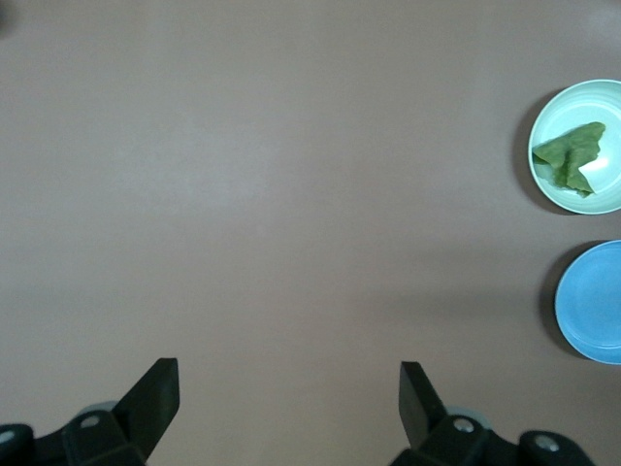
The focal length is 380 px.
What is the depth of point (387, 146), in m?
0.593
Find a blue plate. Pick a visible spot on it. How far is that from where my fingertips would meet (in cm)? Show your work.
Where the fingertips would meet: pixel (290, 379), depth ≈ 16.4 cm
Blue plate: pixel (587, 305), depth ≈ 59.6 cm
Ahead = object depth − fingertip depth = 59.6 − 16.4 = 43.2 cm
Right of the fingertips ≈ 44.8 cm
Down from the fingertips ≈ 4.7 cm
Total distance = √(ahead² + right² + down²) = √(43.2² + 44.8² + 4.7²) = 62.4 cm
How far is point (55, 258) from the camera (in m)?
0.629
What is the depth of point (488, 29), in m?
0.573
